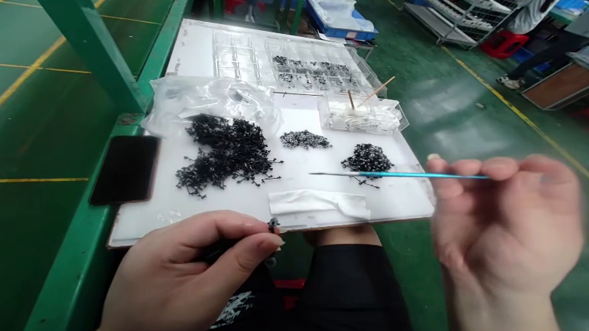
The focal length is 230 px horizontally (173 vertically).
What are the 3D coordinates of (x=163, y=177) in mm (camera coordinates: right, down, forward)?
(-223, 25, 407)

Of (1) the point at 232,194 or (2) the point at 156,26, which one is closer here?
(1) the point at 232,194

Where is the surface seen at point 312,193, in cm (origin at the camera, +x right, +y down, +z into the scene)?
(3.5, 6.9, 44.3)

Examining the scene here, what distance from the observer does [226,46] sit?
69.7 centimetres

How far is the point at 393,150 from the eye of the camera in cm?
57.1

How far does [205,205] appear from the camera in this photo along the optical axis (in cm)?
39.4

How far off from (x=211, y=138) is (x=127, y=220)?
223 millimetres

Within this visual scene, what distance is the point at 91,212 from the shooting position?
363mm

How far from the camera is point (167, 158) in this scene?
0.426m

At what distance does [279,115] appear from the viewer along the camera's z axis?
21.93 inches

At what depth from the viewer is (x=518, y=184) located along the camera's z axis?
15.5cm

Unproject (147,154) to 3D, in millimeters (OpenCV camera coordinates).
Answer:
(-259, -26, 420)

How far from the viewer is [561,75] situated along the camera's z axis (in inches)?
96.13

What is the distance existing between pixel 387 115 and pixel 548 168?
18.48 inches

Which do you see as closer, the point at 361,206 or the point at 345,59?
the point at 361,206

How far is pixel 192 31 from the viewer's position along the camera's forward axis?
28.10 inches

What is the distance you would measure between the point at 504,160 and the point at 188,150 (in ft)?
1.468

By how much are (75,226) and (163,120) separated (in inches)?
10.17

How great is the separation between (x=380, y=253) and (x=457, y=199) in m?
0.357

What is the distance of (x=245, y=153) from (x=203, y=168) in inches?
3.29
